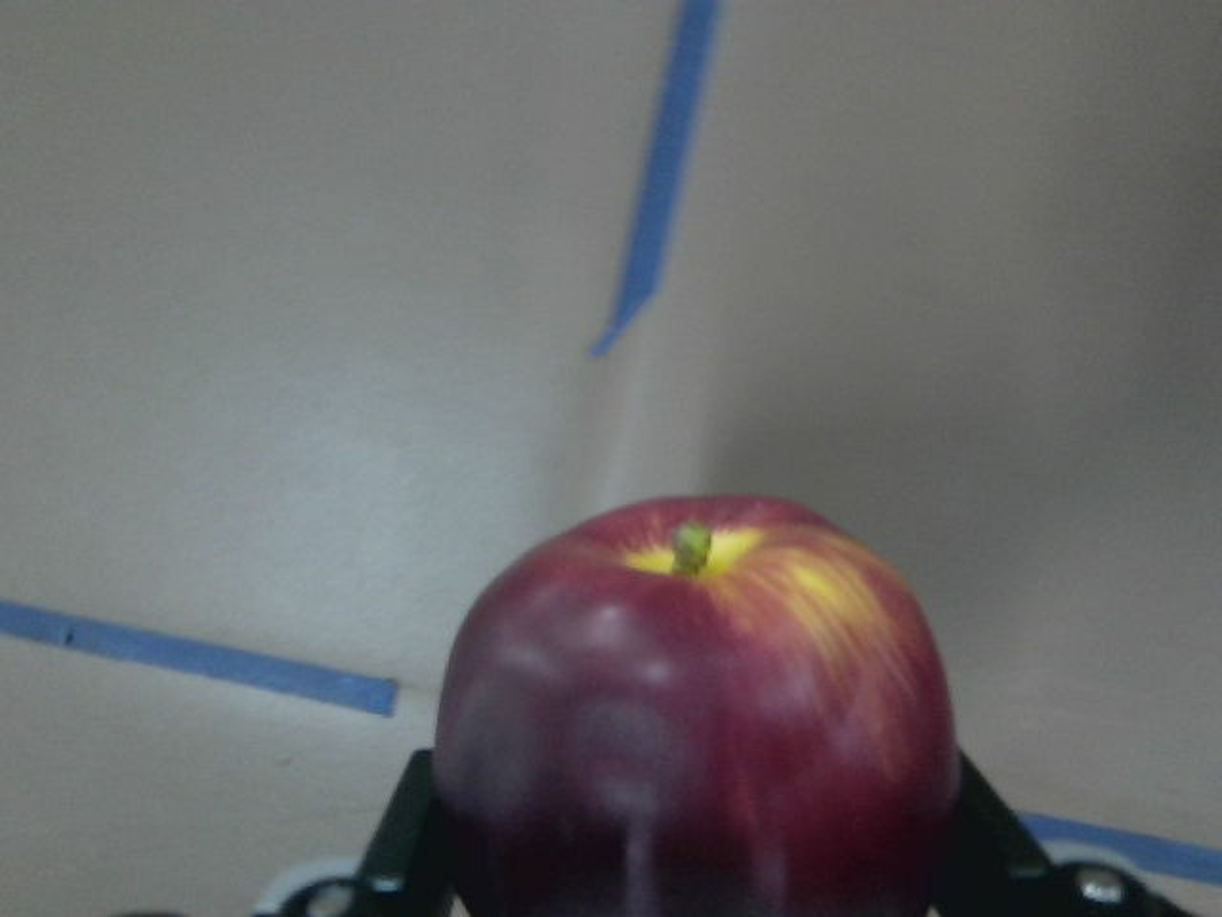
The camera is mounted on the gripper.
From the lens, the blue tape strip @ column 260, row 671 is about 0.242 metres away.
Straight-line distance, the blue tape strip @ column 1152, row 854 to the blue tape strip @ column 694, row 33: 0.234 metres.
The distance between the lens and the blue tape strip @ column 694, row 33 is 0.207 metres.
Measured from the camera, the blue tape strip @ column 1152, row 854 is 0.226 metres away.
